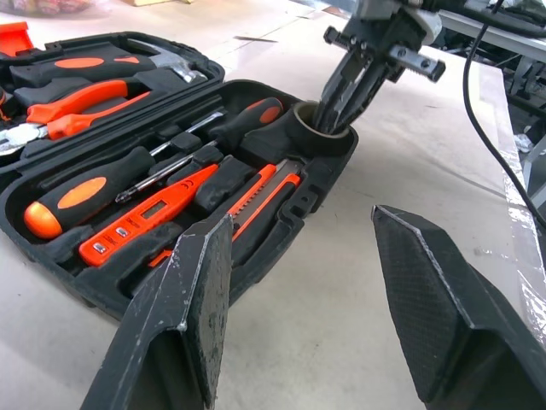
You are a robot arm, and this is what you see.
<question>How much deeper does the surface at (271, 26) sit in the image than the surface at (463, 156)? No need to be exact.</question>
<answer>The front-to-back separation from the surface at (463, 156) back to the surface at (271, 26) is 0.19 m.</answer>
<question>Estimate depth: the surface at (267, 38). No need to be exact.</question>
<answer>From the lens, the surface at (267, 38) is about 0.50 m away.</answer>
<question>The surface at (363, 395) closer than the surface at (413, 109)? Reply YES or NO.</question>
<answer>YES</answer>
<question>which is nearer, the surface at (235, 361) or the surface at (313, 19)</question>
<answer>Between the surface at (235, 361) and the surface at (313, 19), the one that comes first in depth is the surface at (235, 361).</answer>
<question>Calculate the distance from the surface at (463, 156) to the surface at (413, 109). No need to be exact.</question>
<answer>A string stretched from the surface at (463, 156) to the surface at (413, 109) would measure 0.10 m.</answer>
<question>Please give distance of the surface at (267, 38) from the surface at (235, 361). No need to be exact.</question>
<answer>Between the surface at (267, 38) and the surface at (235, 361), the distance is 0.47 m.</answer>
